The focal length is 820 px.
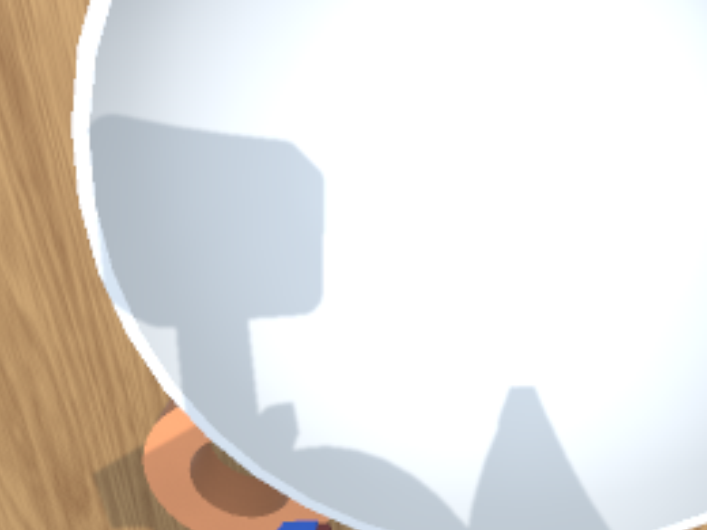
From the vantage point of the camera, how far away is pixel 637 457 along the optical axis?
19.4 cm

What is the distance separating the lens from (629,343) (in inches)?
8.23

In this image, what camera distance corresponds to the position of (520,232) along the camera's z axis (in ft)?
0.71

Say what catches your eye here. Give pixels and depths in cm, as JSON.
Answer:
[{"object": "bowl", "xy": [537, 131], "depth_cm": 20.4}]

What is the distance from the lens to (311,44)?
0.645ft

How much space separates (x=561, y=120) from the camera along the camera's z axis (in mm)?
202

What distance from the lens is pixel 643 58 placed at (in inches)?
7.58

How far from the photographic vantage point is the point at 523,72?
0.654ft
